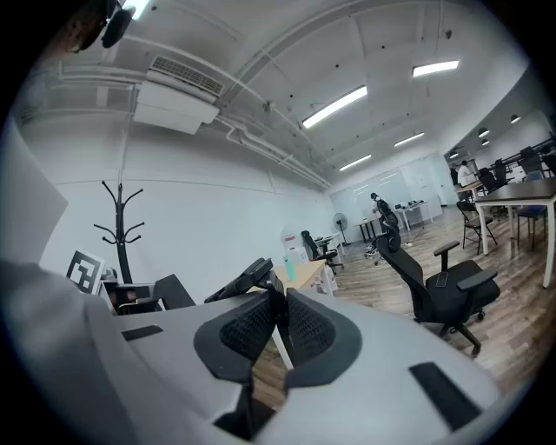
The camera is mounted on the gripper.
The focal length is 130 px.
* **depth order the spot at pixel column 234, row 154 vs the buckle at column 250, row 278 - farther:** spot at pixel column 234, row 154
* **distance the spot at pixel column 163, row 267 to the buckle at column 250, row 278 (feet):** 5
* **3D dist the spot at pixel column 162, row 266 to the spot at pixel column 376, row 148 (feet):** 23
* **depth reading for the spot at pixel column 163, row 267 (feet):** 4
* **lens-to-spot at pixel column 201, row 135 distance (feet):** 6
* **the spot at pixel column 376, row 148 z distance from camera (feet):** 14
